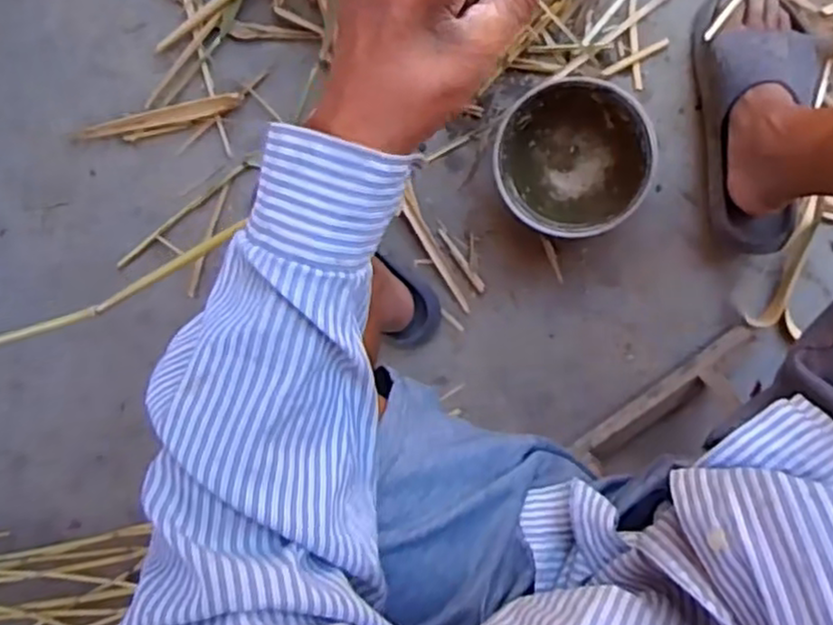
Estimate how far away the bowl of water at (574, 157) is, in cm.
77.3
